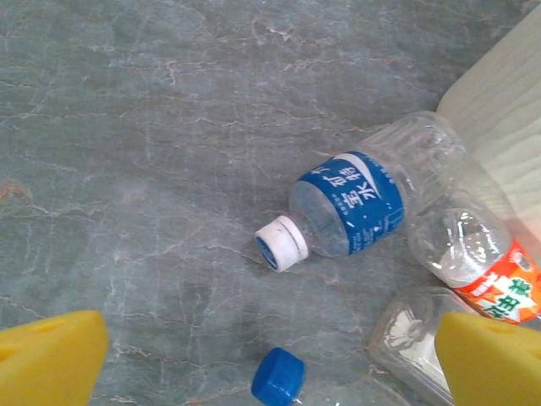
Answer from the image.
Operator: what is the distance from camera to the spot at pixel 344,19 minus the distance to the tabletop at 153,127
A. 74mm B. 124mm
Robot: A
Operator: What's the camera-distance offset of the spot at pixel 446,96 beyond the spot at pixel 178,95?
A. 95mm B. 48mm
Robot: B
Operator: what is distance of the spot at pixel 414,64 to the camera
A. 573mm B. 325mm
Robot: B
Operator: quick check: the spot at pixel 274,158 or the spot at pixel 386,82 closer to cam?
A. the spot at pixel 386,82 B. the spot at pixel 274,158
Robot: B
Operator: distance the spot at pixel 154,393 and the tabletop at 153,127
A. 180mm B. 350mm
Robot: A
